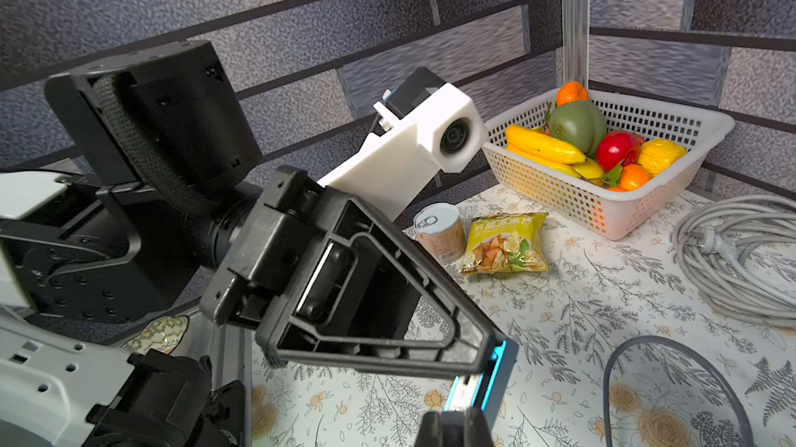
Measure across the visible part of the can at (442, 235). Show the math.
Physical size ~ 9.1 cm
Edge pixels: (430, 205), (453, 259)
Size in pixels = sqrt((453 - 430)**2 + (259 - 205)**2) = 59 px
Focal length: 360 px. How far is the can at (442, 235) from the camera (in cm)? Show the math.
Depth = focal length * physical size / size in pixels = 360 * 9.1 / 59 = 55.5 cm
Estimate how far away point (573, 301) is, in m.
0.47
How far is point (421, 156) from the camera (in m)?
0.19
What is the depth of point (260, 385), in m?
0.47
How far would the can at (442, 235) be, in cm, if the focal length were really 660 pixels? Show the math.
Depth = focal length * physical size / size in pixels = 660 * 9.1 / 59 = 101.8 cm
